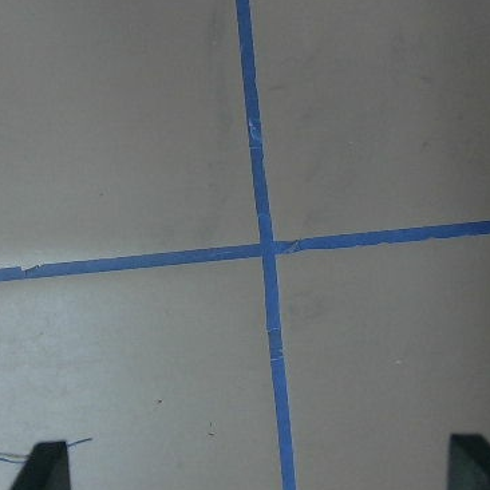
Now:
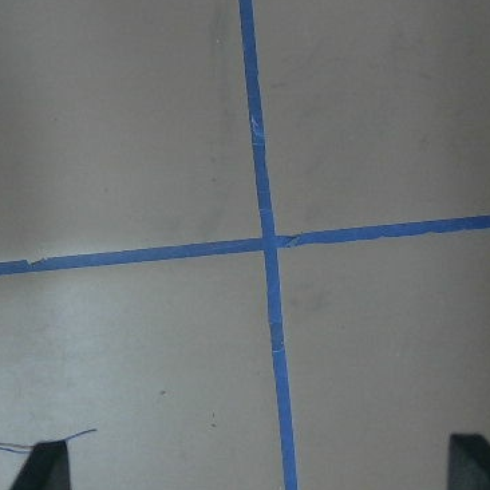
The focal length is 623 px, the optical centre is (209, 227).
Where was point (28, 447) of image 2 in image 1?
[23, 457]
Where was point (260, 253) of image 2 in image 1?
[258, 260]
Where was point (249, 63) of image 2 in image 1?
[247, 66]
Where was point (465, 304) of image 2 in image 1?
[467, 311]
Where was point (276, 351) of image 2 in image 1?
[275, 359]
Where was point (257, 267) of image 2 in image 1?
[255, 273]
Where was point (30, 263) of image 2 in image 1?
[24, 269]
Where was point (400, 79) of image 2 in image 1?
[401, 82]
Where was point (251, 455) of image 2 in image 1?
[249, 465]
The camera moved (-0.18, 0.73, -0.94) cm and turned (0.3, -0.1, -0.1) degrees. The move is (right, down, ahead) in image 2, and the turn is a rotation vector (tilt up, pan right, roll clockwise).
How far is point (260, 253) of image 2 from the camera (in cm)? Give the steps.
Match in image 1: (258, 260)
Lens distortion: small
Corrected for the turn = (258, 260) rotated by (-0.3, 0.1, 0.1) degrees = (259, 263)
Disparity in y = 263 - 253 = 10 px
Pixels from centre = 263 - 227 = 36 px
Depth = (focal length * move down - pixels from centre * move ahead) / disparity = (623 * 0.73 - 36 * (-0.94)) / 10 = (454.79 - (-33.84)) / 10 = 488.63 / 10 = 48.9 cm
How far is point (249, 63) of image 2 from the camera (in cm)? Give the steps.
Match in image 1: (247, 66)
Lens distortion: small
Corrected for the turn = (247, 66) rotated by (-0.3, 0.1, 0.1) degrees = (248, 70)
Disparity in y = 70 - 63 = 7 px, too small to triangulate
Depth by eye ≈ 47.9 cm
